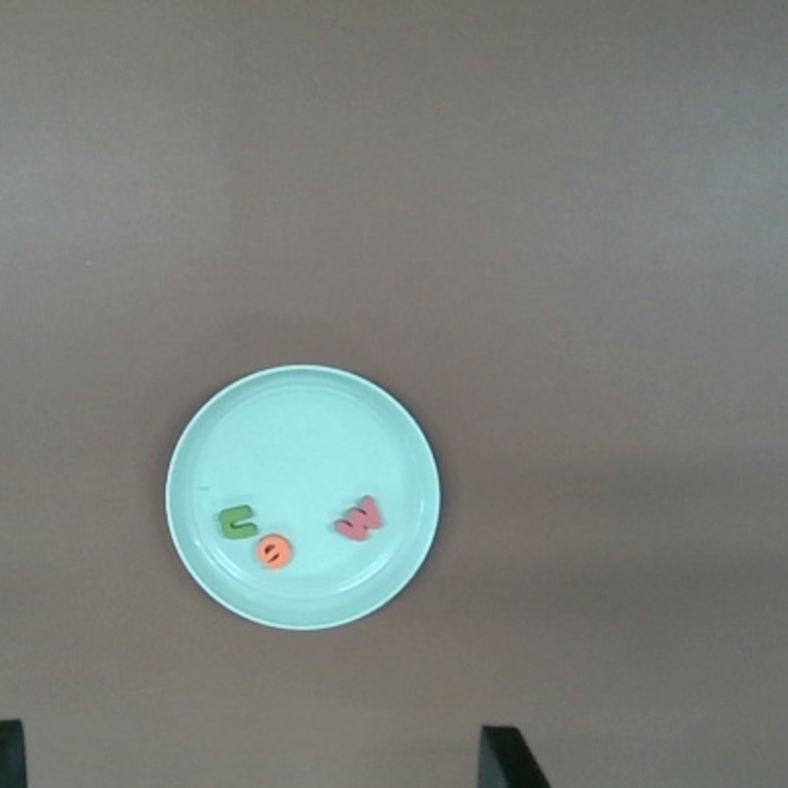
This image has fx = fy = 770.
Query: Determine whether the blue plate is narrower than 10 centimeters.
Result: no
